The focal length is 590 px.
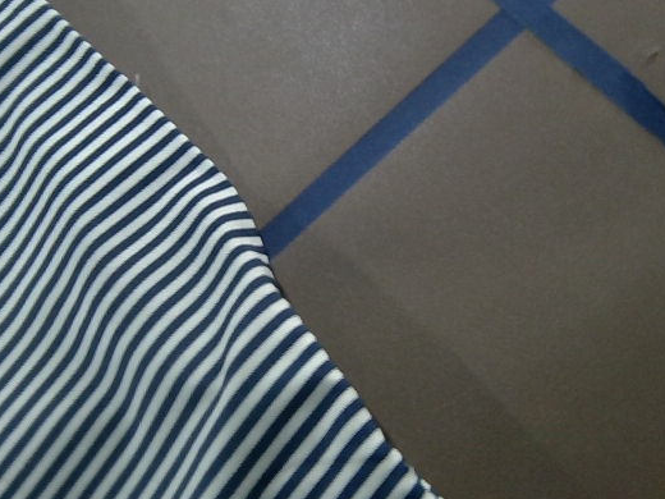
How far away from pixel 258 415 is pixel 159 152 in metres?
0.092

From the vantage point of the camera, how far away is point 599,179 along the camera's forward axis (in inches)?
6.61

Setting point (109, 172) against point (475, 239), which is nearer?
point (475, 239)

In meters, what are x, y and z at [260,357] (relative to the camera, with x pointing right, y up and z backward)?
(-0.020, -0.030, -0.163)

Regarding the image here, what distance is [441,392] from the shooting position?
16.8 centimetres

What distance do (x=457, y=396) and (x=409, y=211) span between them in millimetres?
55

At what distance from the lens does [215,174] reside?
191mm

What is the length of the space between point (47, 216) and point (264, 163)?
0.075 meters

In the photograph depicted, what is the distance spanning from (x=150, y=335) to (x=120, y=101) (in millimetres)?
82

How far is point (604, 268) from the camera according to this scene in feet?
0.537

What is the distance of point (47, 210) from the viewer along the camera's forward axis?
7.74 inches

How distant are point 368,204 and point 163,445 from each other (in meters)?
0.094

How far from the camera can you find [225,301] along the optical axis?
0.569ft

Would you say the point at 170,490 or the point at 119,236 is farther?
the point at 119,236

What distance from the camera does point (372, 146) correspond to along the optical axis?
0.186m

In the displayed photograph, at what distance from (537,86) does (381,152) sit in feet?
0.165

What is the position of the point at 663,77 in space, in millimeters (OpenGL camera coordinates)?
(94, 49, -169)

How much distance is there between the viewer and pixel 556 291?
166 mm

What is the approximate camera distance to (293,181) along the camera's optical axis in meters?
0.190

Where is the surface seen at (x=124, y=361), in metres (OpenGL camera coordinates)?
(-0.063, -0.034, -0.179)

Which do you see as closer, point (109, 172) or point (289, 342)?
point (289, 342)
